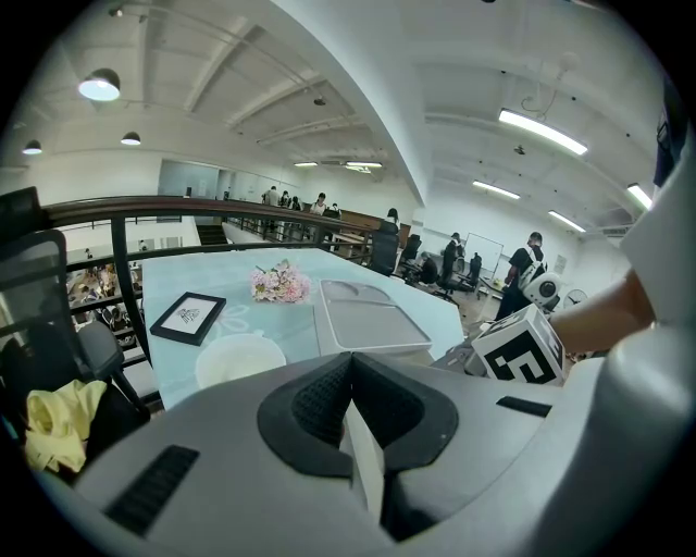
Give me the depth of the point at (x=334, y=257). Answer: Maybe 112.9 cm.
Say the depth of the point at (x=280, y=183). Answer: It's 532.4 cm away.
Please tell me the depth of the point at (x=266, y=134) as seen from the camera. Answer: That's 403.0 cm.
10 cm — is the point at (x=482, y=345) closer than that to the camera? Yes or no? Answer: no
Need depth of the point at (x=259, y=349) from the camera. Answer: Looks like 17.6 cm.
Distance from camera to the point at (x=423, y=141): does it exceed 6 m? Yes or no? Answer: no
